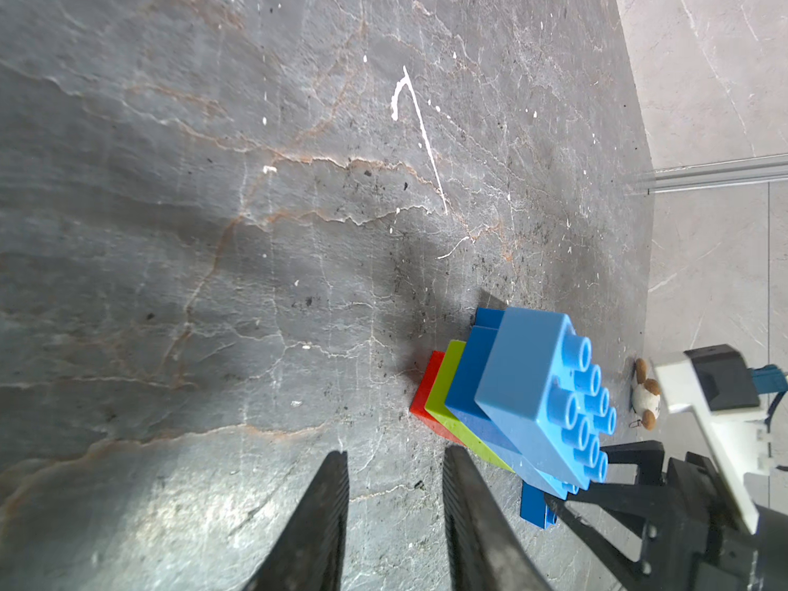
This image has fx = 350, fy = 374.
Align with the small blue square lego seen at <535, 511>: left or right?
Going by the photo, right.

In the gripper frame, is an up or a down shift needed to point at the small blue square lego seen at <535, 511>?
Move the gripper down.

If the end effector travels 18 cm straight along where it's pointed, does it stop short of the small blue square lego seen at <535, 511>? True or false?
False.

